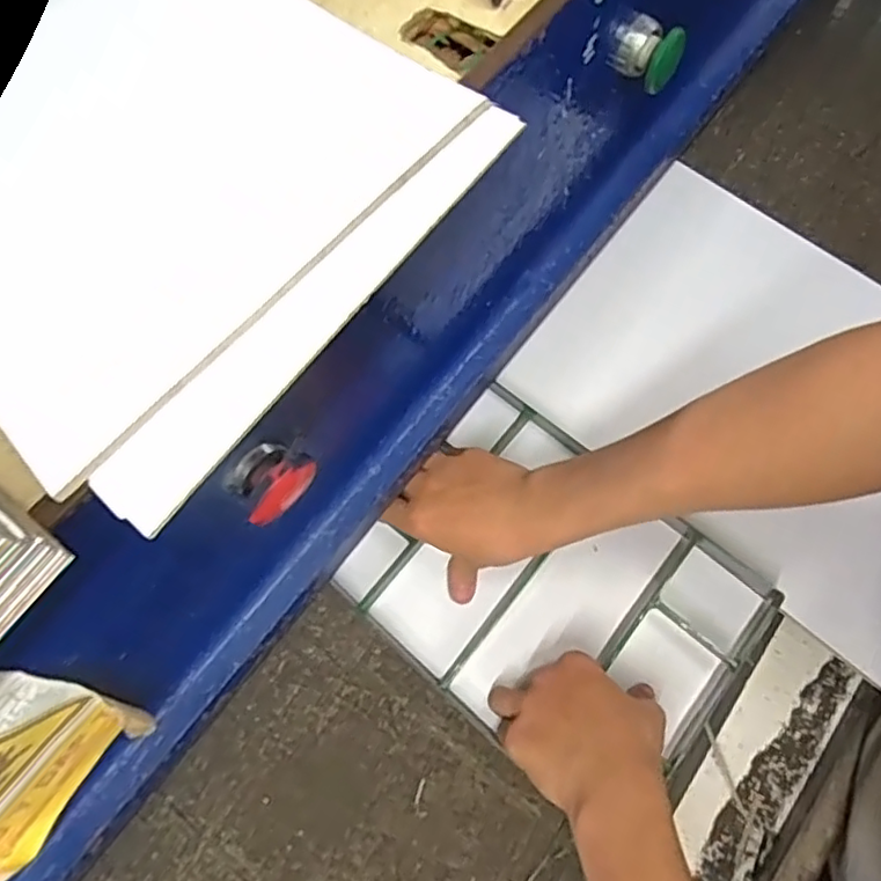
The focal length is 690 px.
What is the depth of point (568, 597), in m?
0.509
